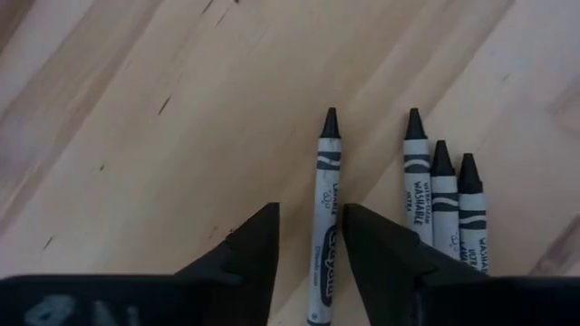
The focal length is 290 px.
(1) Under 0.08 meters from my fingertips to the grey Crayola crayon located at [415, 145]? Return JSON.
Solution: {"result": true}
